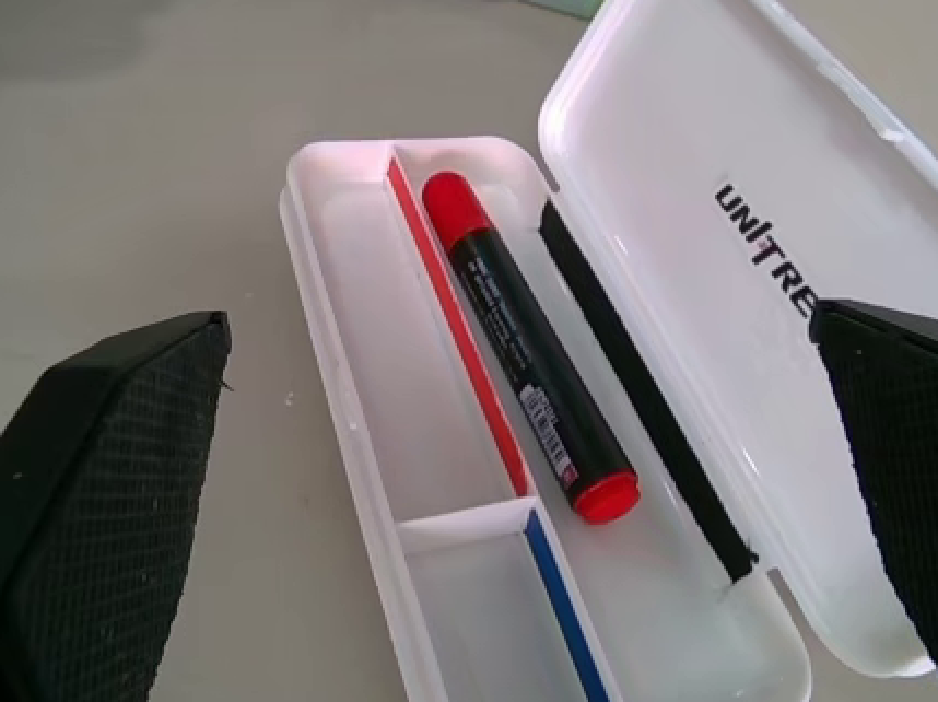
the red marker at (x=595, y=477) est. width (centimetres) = 1.6
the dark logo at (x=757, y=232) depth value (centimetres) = 22.9
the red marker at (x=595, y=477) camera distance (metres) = 0.212
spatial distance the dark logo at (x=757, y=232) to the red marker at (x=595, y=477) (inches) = 3.1
